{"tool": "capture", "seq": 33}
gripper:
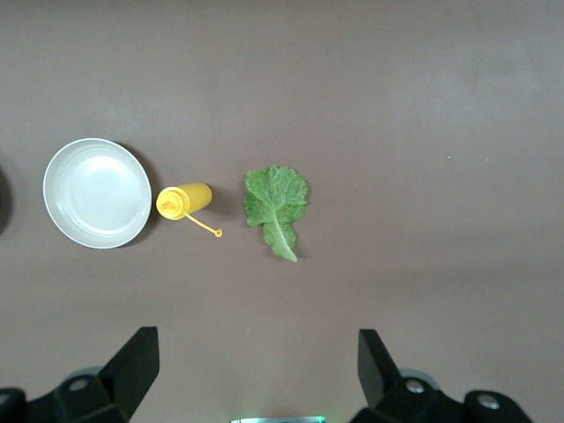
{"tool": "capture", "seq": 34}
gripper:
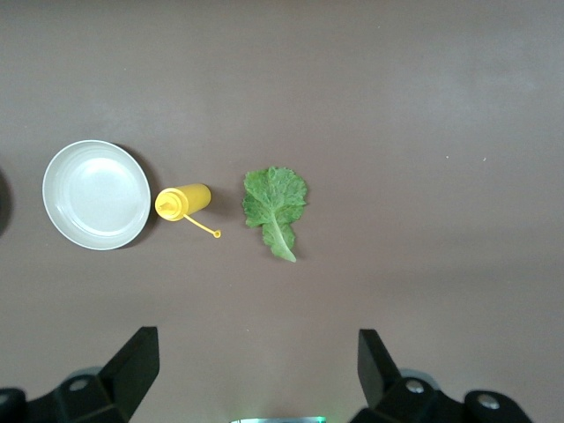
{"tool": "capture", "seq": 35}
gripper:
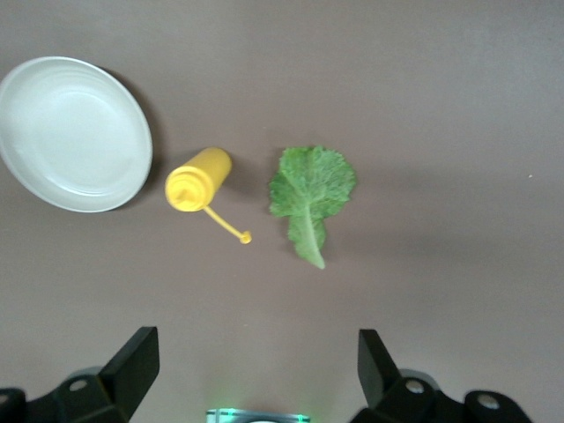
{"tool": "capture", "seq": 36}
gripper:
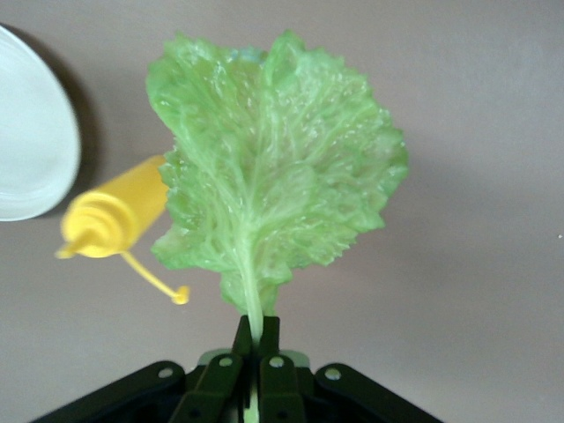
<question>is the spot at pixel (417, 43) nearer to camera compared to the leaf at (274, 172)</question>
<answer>No</answer>
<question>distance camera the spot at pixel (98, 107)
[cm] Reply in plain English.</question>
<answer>I'd say 32.8 centimeters.</answer>
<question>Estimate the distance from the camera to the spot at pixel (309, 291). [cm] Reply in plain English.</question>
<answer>That's 40.8 centimeters.</answer>
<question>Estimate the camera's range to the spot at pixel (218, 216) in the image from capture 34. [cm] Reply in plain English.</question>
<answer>Roughly 63.1 centimeters.</answer>
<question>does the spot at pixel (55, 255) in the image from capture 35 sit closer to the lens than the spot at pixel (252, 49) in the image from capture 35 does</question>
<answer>No</answer>
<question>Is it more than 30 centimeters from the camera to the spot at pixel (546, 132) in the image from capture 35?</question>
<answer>Yes</answer>
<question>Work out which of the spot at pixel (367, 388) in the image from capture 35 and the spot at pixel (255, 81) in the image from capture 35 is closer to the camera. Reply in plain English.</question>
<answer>The spot at pixel (367, 388) in the image from capture 35 is in front.</answer>
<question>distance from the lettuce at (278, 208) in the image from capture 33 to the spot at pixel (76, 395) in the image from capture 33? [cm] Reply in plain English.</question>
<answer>The distance is about 50.3 centimeters.</answer>
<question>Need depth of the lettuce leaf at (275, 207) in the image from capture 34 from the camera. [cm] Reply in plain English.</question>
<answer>Close to 59.8 centimeters.</answer>
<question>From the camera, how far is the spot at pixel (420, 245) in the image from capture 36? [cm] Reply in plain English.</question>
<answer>It's 38.1 centimeters away.</answer>
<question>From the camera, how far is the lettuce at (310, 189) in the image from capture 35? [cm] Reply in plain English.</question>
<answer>The depth is 46.5 centimeters.</answer>
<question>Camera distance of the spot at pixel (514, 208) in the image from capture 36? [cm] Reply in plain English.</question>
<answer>Its depth is about 36.2 centimeters.</answer>
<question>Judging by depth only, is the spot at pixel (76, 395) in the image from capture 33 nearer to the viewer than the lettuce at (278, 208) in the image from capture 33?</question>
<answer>Yes</answer>
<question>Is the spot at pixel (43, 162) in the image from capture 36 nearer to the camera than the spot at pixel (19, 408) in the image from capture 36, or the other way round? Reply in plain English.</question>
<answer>Closer: the spot at pixel (43, 162) in the image from capture 36</answer>
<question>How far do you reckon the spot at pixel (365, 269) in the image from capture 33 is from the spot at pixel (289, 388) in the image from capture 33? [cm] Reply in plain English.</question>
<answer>About 29.0 centimeters apart.</answer>
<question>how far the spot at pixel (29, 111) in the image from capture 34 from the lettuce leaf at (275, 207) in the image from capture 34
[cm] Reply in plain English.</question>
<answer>48.0 centimeters or so.</answer>
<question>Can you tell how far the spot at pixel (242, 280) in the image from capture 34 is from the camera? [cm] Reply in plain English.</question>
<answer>Roughly 65.0 centimeters.</answer>
